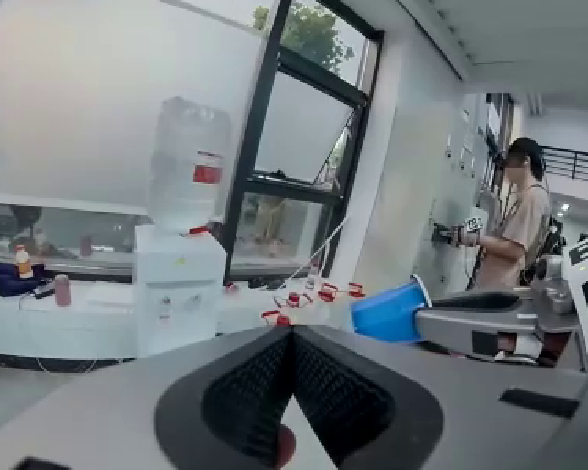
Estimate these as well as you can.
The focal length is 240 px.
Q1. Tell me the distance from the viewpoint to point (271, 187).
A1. 59.3 inches

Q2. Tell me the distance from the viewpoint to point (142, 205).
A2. 46.0 inches

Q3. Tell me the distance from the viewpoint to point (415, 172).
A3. 56.4 inches

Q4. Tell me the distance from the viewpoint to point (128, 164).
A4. 41.7 inches

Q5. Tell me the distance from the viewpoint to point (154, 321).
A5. 30.0 inches

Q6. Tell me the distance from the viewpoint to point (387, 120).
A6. 63.1 inches

